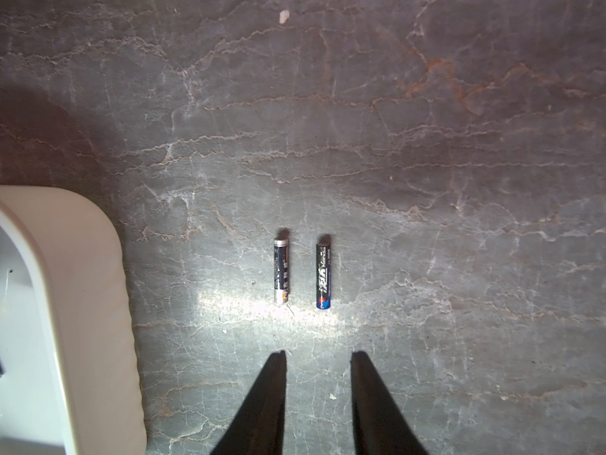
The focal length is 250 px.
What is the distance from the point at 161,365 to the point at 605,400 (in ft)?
1.097

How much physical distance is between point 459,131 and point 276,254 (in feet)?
0.450

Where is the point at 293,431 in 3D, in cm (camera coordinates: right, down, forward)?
(-0.7, 15.3, 20.9)

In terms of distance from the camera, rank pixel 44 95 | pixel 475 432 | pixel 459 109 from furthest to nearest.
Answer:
pixel 475 432 → pixel 44 95 → pixel 459 109

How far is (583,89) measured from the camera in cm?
14.3

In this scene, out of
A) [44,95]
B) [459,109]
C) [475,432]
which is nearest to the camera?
[459,109]

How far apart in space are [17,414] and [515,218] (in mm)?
410

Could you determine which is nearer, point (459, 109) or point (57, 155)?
point (459, 109)

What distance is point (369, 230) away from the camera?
171mm

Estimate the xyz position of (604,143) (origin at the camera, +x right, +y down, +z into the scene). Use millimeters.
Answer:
(186, -48, 147)

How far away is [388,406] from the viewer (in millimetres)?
68

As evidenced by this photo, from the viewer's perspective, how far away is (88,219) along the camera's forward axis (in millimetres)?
162

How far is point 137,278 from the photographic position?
194 mm

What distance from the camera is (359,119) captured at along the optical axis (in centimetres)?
15.8

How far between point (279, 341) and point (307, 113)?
0.152 meters

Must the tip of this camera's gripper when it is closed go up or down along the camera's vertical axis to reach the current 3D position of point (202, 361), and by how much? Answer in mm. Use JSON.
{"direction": "down", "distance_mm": 48}

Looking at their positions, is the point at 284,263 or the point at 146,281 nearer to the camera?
the point at 284,263

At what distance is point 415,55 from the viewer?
0.148 metres

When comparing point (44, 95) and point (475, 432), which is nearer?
point (44, 95)

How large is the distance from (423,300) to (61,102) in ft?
0.901

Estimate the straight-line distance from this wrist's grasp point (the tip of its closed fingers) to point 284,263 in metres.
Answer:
0.083

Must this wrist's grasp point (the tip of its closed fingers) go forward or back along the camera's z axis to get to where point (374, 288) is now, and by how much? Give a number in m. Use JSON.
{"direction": "forward", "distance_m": 0.083}

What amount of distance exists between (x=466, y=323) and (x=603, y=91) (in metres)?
0.157

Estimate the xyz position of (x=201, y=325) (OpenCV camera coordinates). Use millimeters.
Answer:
(-76, 68, 197)

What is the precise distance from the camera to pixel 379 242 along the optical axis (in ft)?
0.565

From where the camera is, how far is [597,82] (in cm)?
14.1

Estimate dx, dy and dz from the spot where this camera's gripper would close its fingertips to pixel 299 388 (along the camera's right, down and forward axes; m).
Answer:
(-0.007, 0.067, 0.104)
